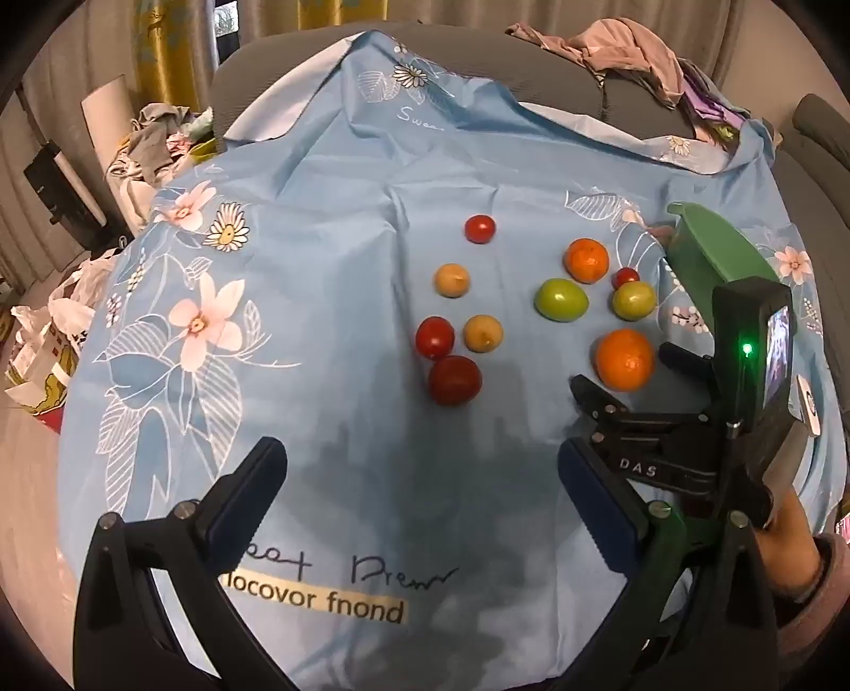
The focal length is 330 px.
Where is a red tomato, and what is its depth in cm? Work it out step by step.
Pixel: (452, 377)
Opposite edges: (428, 380), (482, 380)
Size in pixels = 482 - 428 = 54 px
Physical size: about 3.2 cm
Distance = focal length * physical size / size in pixels = 330 * 3.2 / 54 = 19.6 cm
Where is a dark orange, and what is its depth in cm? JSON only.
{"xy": [624, 353], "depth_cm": 19.3}
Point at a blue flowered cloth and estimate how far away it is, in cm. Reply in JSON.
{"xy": [420, 550], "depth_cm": 13.8}
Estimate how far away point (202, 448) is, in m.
0.163
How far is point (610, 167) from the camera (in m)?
0.444
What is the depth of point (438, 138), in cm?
39.4
